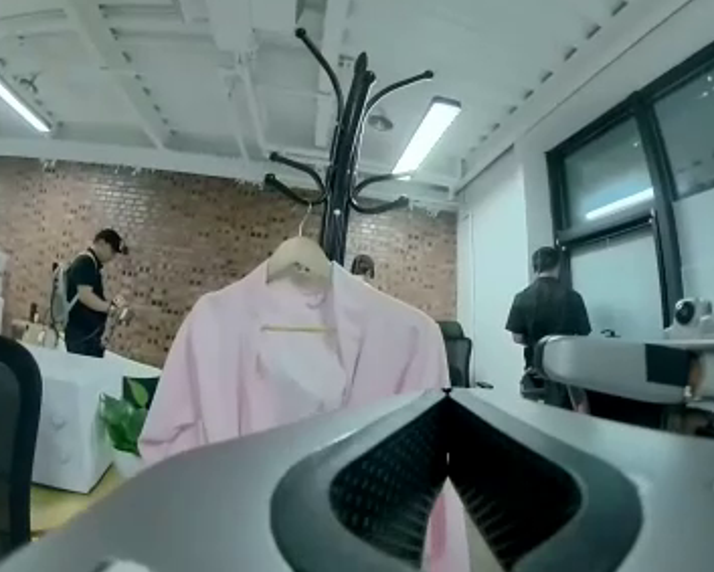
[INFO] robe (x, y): 298,352
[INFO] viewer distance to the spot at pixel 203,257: 3.19 m.
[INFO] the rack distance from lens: 0.57 m.
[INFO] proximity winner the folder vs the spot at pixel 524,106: Not in the image.
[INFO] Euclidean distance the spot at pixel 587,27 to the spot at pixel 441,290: 2.88 m.
